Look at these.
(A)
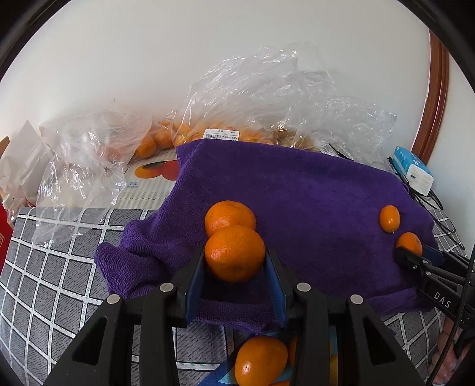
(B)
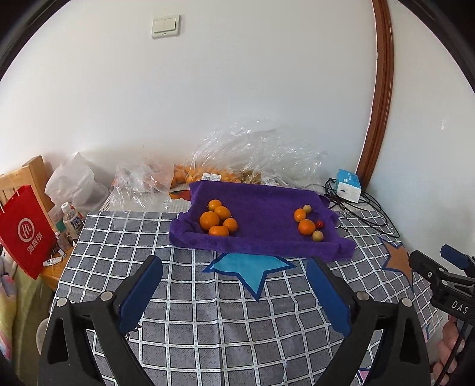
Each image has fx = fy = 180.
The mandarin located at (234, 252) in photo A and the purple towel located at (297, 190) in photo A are 14.9 centimeters apart.
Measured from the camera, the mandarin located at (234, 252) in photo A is 10.2 centimeters away.
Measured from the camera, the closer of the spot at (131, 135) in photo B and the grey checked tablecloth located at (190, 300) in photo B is the grey checked tablecloth located at (190, 300) in photo B.
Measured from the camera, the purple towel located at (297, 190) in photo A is 22.0 centimeters away.
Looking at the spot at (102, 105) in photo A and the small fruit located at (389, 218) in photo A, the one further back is the spot at (102, 105) in photo A.
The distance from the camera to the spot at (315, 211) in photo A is 19.7 centimeters.
